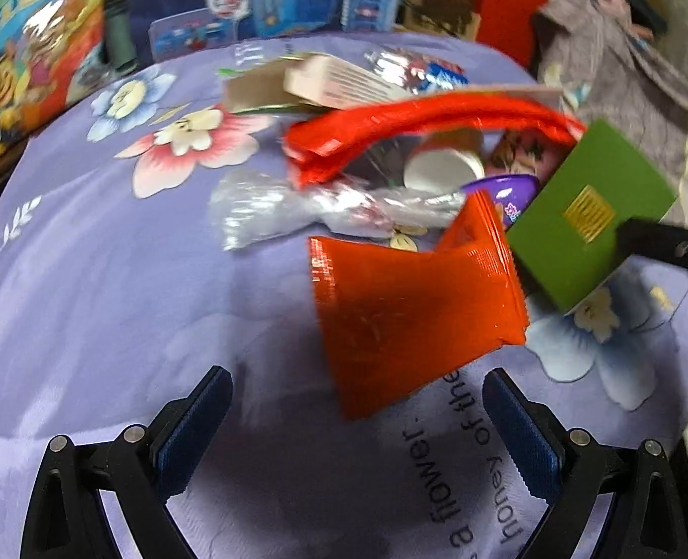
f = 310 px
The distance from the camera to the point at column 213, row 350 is 139 mm.
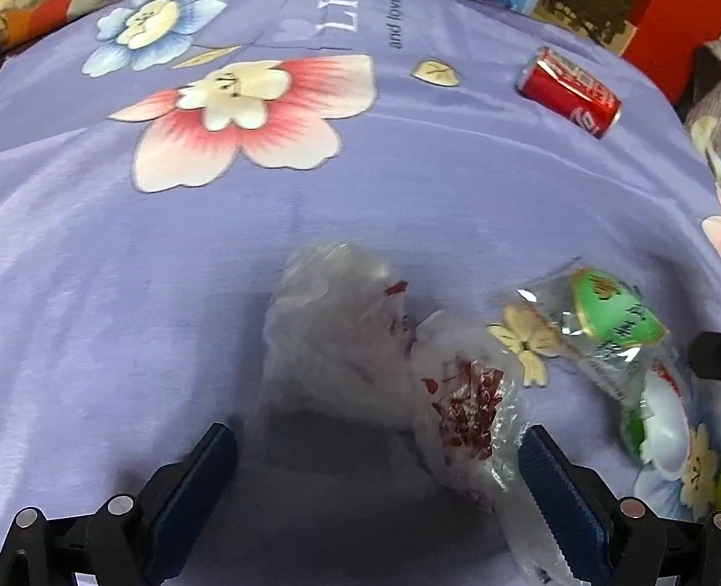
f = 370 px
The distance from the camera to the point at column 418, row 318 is 153 mm.
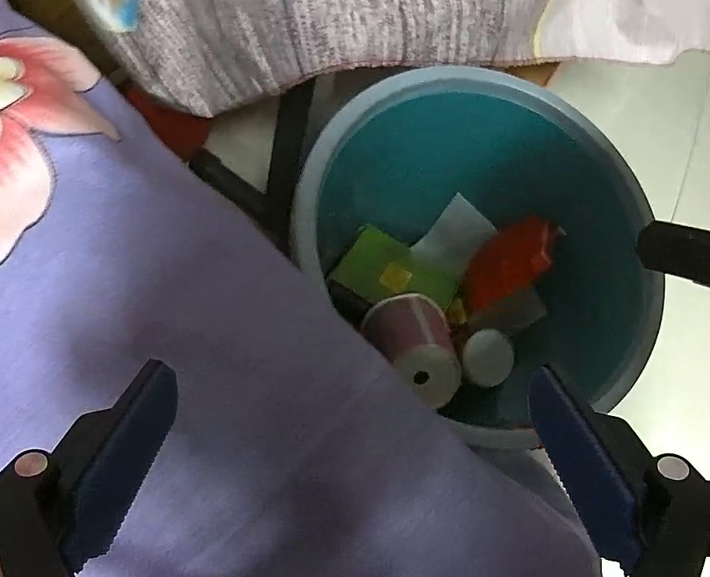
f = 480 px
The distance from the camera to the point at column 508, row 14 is 296 mm.
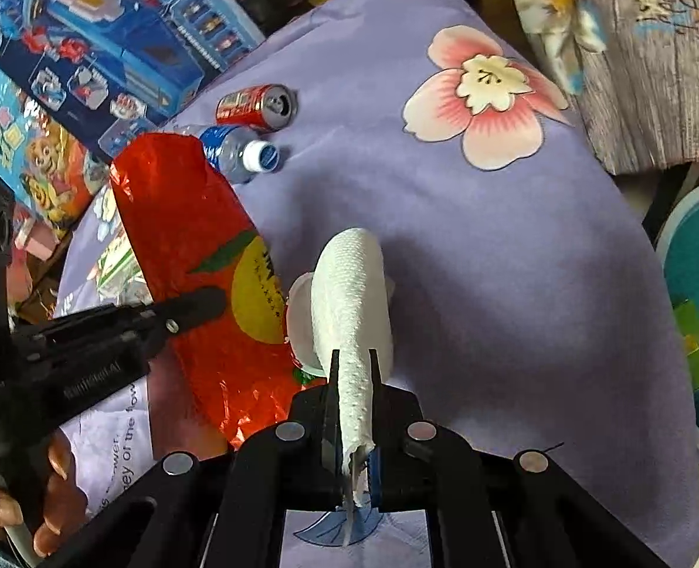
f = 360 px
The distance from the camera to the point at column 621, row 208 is 161 mm.
